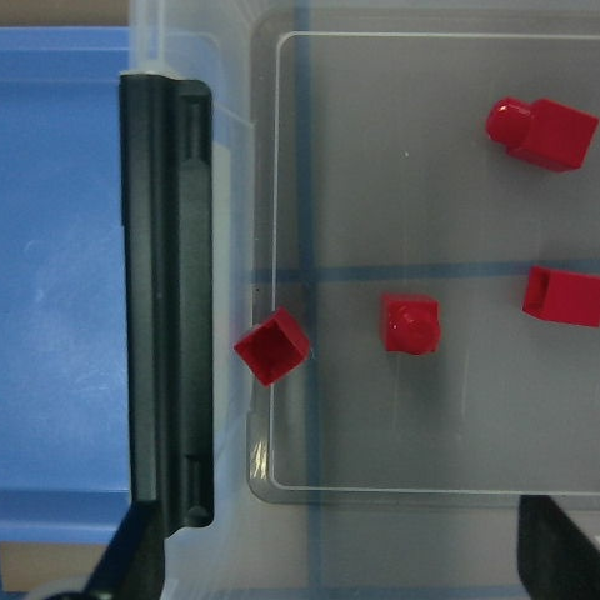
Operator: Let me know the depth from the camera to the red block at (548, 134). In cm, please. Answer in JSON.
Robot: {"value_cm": 34}
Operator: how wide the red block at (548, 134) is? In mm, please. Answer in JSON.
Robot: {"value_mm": 37}
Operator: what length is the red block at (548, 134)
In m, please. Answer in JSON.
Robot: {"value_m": 0.06}
